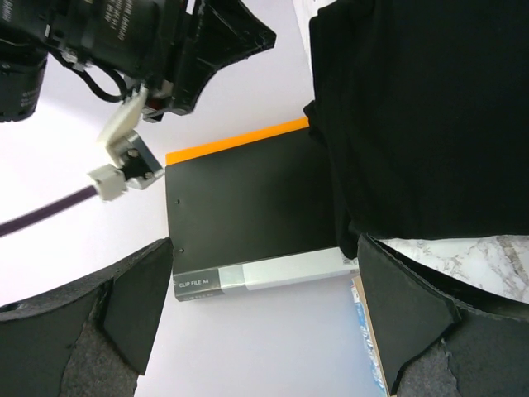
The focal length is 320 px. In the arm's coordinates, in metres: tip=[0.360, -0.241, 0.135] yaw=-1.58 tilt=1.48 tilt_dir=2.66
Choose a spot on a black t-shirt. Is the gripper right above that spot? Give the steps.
Black t-shirt: pixel (417, 113)
Going straight down, the gripper lands at: (516, 192)
Offset right in the image ≈ -0.026 m
Offset up in the image ≈ -0.074 m, ignoring height (the point only appears above the landing spot because of the viewpoint)
Image right, in the arm's axes = (cos(yaw), sin(yaw)) = (cos(-1.58), sin(-1.58)) = (-0.009, -1.000)
Image up, in the arm's axes = (-sin(yaw), cos(yaw)) = (1.000, -0.009)
Move = offset right * image right + offset up * image up = -0.026 * (-0.009, -1.000) + (-0.074) * (1.000, -0.009) = (-0.074, 0.027) m
New position = tip + move = (0.360, -0.241) + (-0.074, 0.027) = (0.286, -0.214) m
Distance to move = sqrt((-0.074)^2 + 0.027^2) = 0.079 m
Lined up (within 0.02 m)? 0.079 >= 0.02, so no
